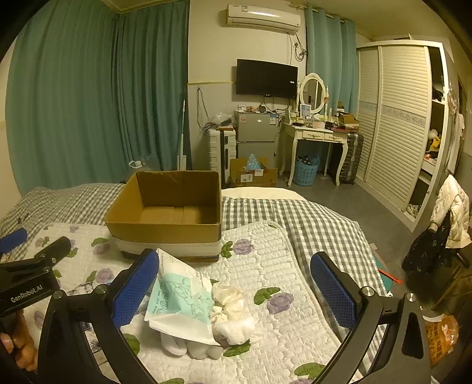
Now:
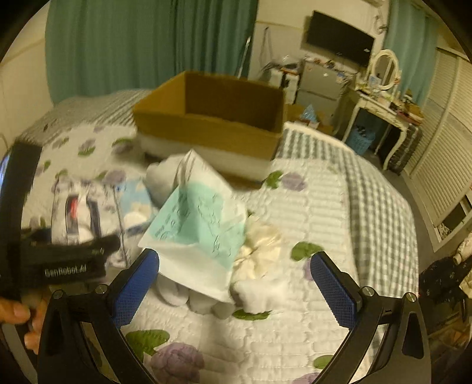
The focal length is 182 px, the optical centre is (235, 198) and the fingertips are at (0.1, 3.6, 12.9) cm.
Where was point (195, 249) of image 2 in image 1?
[180, 314]
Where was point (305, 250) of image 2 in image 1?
[264, 295]
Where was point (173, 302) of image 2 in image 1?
[178, 353]
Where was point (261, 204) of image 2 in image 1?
[222, 272]
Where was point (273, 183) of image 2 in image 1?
[227, 253]
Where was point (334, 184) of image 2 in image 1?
[276, 237]
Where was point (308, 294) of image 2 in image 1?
[276, 323]
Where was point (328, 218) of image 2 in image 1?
[278, 265]
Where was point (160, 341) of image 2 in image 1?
out of view
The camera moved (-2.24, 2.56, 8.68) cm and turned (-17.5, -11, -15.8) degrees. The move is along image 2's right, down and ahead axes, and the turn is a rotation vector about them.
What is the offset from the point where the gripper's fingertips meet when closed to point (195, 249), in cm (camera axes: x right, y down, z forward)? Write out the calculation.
In image 1: (180, 314)
Lens distortion: too large to triangulate
Depth by eye ≈ 14.5 cm
Right of the camera ≈ -3.3 cm
Down from the camera ≈ 4.2 cm
From the fingertips = (right, down, depth) - fingertips = (-3.3, 4.2, 14.5) - (0.1, 3.6, 12.9) = (-3.4, 0.6, 1.6) cm
Is that point where the fingertips would close? maybe
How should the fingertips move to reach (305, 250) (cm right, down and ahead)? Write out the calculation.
In image 1: (264, 295)
Lens distortion: too large to triangulate
Depth by eye ≈ 22.6 cm
Right of the camera ≈ 9.5 cm
Down from the camera ≈ 7.1 cm
From the fingertips = (right, down, depth) - fingertips = (9.5, 7.1, 22.6) - (0.1, 3.6, 12.9) = (9.4, 3.5, 9.7) cm
Is that point where the fingertips would close? no
